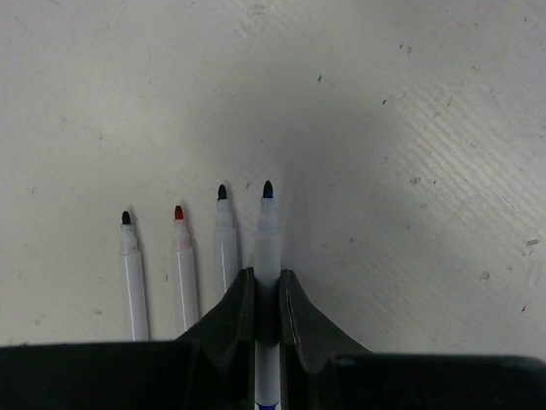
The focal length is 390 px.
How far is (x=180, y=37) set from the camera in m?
0.147

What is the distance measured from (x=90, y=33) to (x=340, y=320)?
0.151m

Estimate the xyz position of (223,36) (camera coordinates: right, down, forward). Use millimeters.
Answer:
(-18, -62, 143)

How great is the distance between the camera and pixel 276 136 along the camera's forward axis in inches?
5.68

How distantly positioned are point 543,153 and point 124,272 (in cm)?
16.4

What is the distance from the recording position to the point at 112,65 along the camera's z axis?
6.09 inches

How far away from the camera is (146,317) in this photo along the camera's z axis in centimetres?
16.8

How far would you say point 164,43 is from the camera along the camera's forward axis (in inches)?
5.86

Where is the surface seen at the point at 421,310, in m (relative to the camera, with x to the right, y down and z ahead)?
(0.055, 0.039, 0.142)

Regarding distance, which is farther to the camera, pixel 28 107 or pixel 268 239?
pixel 28 107

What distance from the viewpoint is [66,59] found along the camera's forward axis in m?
0.159

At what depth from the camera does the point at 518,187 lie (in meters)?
0.129

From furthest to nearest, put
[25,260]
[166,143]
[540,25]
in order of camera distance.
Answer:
1. [25,260]
2. [166,143]
3. [540,25]

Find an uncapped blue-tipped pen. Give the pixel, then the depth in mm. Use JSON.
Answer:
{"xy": [267, 234], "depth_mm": 144}

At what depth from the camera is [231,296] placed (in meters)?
0.112

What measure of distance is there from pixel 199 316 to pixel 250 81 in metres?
0.098

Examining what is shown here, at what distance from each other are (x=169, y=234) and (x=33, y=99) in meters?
0.083

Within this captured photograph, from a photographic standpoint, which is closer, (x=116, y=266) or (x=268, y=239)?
(x=268, y=239)
